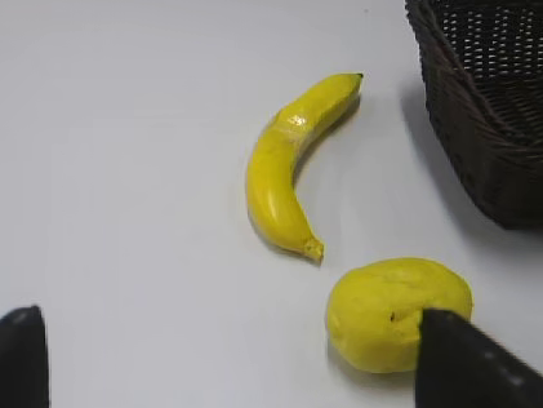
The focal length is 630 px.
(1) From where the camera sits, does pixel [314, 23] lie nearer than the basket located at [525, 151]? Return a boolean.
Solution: False
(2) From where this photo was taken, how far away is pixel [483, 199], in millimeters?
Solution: 471 mm.
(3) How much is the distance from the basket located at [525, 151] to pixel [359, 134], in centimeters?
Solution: 16.9 cm.
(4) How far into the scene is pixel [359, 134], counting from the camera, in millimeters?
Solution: 543 mm.
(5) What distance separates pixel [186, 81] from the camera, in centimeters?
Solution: 59.0 cm.
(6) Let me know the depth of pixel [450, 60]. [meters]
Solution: 0.457 m.
